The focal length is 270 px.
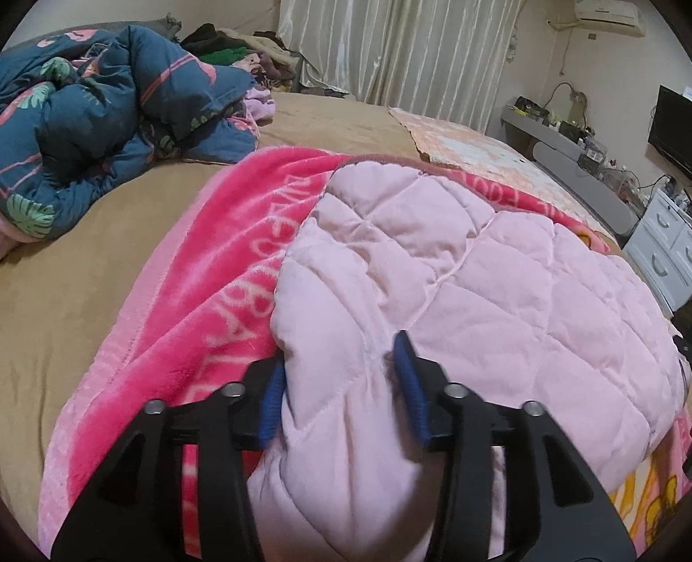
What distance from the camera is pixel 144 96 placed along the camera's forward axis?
31.1 centimetres

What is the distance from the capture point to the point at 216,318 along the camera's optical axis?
0.19m

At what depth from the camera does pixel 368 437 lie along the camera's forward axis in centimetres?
7.9

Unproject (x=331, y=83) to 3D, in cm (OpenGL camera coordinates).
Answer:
(-12.3, 173.8, -194.0)

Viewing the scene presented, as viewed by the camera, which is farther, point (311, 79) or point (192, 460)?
point (311, 79)

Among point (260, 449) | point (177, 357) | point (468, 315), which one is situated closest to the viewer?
point (260, 449)

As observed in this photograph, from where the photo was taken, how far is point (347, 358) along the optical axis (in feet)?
0.33

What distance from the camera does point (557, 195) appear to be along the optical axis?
2.335 feet

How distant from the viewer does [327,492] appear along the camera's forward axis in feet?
0.21

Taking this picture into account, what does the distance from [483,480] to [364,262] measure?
0.13 meters

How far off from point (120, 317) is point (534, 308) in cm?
33.5

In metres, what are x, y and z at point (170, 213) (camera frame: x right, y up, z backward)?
(-0.250, 0.095, -0.321)

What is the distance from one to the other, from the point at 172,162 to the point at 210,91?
0.543 feet

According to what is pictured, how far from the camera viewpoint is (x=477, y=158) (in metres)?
0.75

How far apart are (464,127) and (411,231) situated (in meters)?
1.48

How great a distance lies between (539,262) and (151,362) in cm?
29.1

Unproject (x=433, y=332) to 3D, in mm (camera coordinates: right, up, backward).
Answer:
(44, -26, -132)

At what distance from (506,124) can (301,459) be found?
305.0 cm

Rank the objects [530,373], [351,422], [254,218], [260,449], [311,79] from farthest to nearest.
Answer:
1. [311,79]
2. [254,218]
3. [530,373]
4. [351,422]
5. [260,449]

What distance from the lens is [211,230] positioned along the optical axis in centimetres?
28.2

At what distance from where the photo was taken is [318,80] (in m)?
1.81

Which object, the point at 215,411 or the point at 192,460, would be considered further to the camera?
the point at 192,460
